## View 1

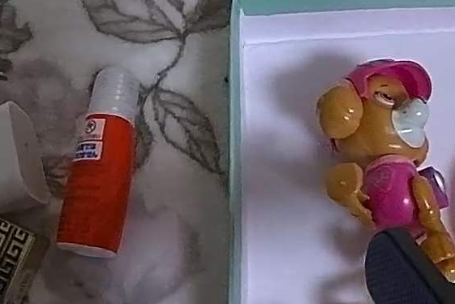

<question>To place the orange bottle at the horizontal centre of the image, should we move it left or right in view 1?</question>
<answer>Right.</answer>
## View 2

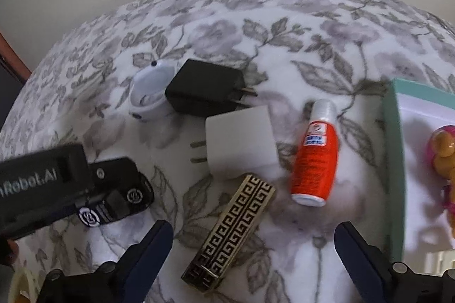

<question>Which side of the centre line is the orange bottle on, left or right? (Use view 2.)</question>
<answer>Right.</answer>
